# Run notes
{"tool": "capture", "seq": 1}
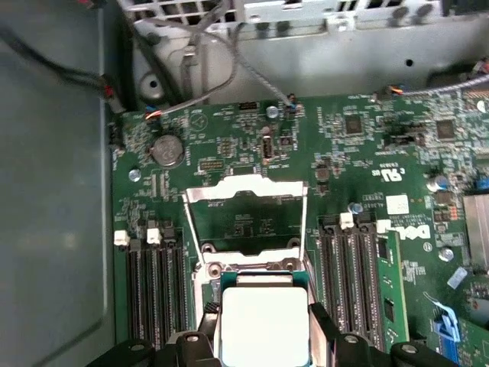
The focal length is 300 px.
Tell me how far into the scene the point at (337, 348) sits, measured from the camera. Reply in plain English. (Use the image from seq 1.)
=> The point at (337, 348) appears at a camera distance of 98 mm.
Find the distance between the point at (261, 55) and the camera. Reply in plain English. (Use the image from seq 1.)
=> The picture puts the point at (261, 55) at a depth of 220 mm.
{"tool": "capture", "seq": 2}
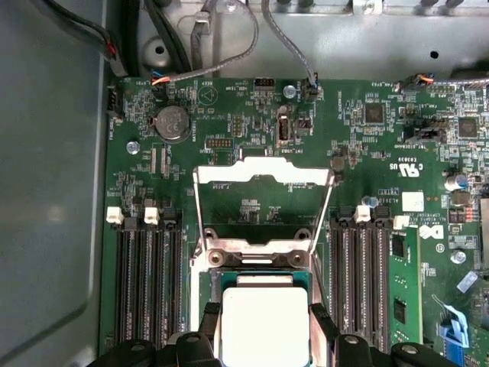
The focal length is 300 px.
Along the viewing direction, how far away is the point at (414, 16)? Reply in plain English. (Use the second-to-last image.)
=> Looking through the camera, the point at (414, 16) is about 216 mm away.
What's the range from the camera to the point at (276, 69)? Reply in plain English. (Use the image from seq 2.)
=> Measured from the camera, the point at (276, 69) is 201 mm away.
